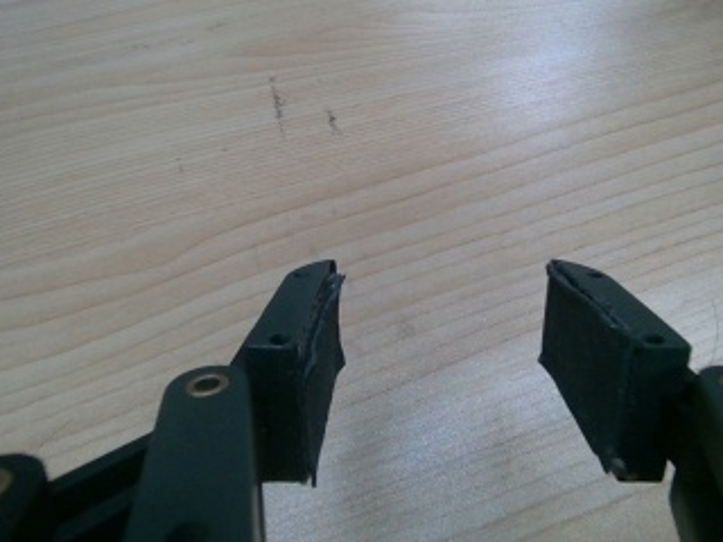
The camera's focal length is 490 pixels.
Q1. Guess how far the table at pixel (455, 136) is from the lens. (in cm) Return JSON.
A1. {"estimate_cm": 19.2}

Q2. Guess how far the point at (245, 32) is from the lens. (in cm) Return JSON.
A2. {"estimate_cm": 24.9}

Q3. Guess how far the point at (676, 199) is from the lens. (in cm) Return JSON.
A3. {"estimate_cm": 16.3}

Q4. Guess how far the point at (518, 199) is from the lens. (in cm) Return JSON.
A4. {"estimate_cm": 17.1}

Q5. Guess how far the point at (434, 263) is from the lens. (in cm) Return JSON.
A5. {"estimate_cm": 16.1}

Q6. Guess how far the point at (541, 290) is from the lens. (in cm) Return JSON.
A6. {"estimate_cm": 15.1}

